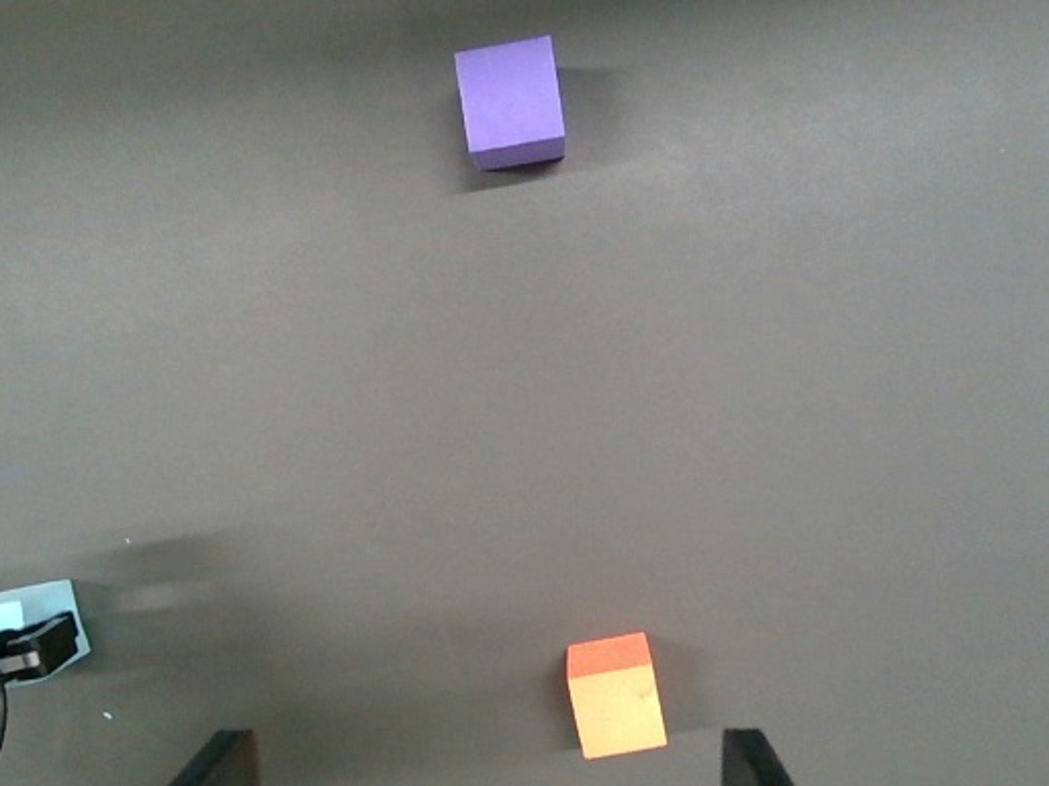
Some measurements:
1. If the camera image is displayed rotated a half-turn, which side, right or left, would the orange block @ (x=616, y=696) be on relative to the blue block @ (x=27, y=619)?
Left.
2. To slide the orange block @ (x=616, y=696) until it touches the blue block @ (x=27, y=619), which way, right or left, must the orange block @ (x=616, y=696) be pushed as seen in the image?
Left.
